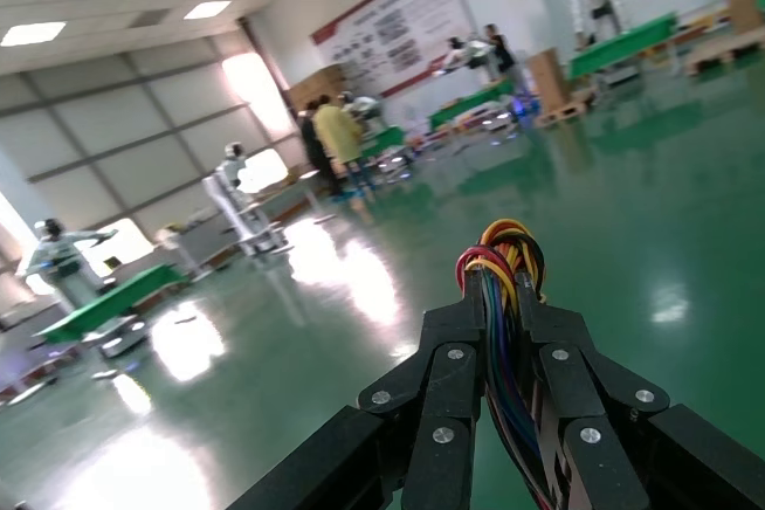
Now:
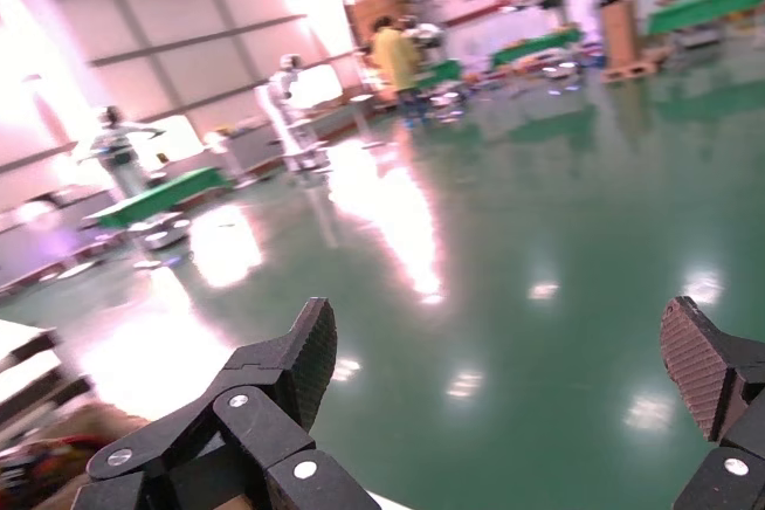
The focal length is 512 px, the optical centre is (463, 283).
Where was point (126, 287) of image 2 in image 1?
[84, 401]
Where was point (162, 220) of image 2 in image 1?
[116, 326]
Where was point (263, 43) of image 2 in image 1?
[206, 137]
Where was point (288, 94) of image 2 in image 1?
[236, 181]
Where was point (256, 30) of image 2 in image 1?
[197, 126]
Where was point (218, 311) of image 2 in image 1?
[184, 411]
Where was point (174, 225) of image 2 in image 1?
[132, 328]
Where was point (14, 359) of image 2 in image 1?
out of view
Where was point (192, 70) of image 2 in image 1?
[135, 172]
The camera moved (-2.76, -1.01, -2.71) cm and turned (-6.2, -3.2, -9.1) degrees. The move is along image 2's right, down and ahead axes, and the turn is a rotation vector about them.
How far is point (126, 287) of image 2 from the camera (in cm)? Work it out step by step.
In image 1: (84, 401)
Lens distortion: small
With the camera's turn undone = (84, 401) rotated by (6.2, 3.2, 9.1) degrees = (122, 285)
Disparity in x = 122 − 126 = -4 px, too small to triangulate
Depth by eye ≈ 486.0 cm
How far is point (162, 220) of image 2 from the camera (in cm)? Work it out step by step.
In image 1: (116, 326)
Lens distortion: small
With the camera's turn undone = (116, 326) rotated by (6.2, 3.2, 9.1) degrees = (157, 219)
Disparity in x = 157 − 162 = -5 px, too small to triangulate
Depth by eye ≈ 593.5 cm
